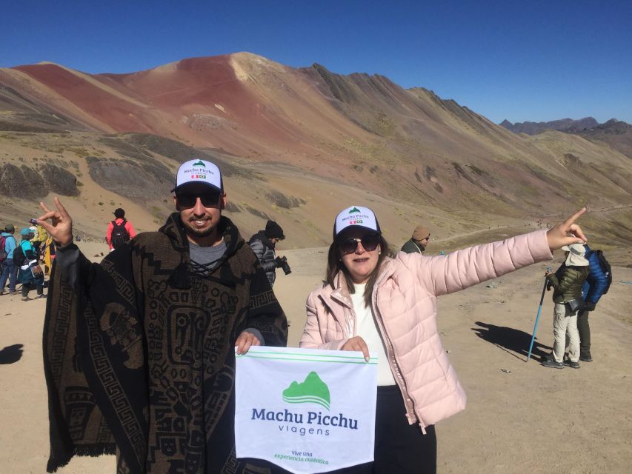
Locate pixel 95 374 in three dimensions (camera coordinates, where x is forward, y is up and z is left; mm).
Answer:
(2273, -658, 1057)

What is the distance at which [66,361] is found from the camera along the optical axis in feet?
7.44

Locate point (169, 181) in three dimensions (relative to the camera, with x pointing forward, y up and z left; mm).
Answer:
(24453, 2841, 7551)

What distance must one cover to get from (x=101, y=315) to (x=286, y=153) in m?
49.2

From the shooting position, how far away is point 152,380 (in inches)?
90.4

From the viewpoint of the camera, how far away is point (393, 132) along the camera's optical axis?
2601 inches

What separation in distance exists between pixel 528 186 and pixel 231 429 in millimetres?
66272

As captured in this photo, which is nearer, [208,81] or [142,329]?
[142,329]

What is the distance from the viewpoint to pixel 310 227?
83.6 ft

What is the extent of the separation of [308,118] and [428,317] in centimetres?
6208

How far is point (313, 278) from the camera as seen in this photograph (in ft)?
42.6

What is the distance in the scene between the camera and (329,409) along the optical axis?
2248 mm

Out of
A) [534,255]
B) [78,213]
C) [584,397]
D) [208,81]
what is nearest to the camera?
[534,255]

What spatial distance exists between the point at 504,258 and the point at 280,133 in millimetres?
55402

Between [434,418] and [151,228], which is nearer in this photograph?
[434,418]

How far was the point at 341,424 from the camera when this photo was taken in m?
2.23

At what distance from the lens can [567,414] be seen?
493 cm

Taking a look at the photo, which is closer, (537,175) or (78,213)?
(78,213)

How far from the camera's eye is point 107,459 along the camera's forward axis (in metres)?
3.95

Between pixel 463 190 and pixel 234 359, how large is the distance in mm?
54258

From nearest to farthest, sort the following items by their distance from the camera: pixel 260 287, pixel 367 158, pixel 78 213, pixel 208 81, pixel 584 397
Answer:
pixel 260 287 < pixel 584 397 < pixel 78 213 < pixel 367 158 < pixel 208 81

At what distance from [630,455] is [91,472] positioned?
4535 millimetres

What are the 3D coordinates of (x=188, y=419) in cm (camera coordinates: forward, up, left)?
(230, -88, 62)
